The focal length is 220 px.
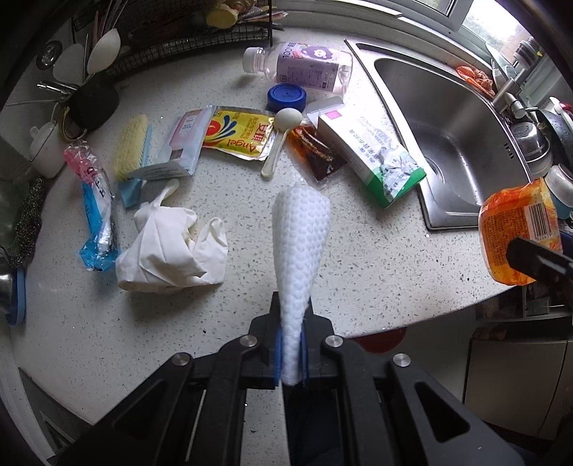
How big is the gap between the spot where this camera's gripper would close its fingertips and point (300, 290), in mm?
32

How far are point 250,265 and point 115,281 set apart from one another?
137 millimetres

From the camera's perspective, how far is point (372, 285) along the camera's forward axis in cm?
17.0

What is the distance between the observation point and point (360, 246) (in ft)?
0.583

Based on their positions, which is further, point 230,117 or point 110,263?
point 230,117

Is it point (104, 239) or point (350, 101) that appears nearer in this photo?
point (104, 239)

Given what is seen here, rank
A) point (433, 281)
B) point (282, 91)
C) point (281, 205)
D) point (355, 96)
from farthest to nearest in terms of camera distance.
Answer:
point (355, 96) > point (282, 91) > point (433, 281) > point (281, 205)

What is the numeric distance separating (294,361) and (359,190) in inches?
6.19

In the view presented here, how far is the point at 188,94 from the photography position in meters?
0.220

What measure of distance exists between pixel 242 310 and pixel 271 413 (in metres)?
0.093

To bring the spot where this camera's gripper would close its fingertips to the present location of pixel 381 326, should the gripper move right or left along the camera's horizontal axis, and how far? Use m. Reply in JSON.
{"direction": "right", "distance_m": 0.076}

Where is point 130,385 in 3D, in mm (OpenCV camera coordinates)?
(-151, 137, 131)

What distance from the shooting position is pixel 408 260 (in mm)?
177

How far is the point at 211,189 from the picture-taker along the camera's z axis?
0.604ft

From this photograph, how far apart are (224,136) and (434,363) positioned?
113.8 cm

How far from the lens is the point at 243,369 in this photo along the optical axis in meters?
0.066

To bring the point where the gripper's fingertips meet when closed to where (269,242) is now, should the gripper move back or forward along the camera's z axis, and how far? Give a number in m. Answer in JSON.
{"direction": "forward", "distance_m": 0.044}

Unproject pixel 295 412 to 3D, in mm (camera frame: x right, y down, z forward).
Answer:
(5, 144, 141)

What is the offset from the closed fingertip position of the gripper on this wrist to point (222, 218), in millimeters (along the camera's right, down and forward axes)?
(-57, -53, 47)

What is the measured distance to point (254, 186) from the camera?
18.7 cm

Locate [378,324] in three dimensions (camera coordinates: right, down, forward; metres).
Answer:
(0.073, 0.069, 0.161)

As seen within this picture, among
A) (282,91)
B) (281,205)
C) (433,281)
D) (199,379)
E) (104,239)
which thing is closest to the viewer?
(199,379)

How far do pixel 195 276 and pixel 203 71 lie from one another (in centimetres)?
30.1

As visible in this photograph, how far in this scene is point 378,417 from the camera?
0.129ft

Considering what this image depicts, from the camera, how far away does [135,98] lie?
221mm

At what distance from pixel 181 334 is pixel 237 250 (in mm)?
86

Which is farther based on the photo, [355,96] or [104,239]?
[355,96]
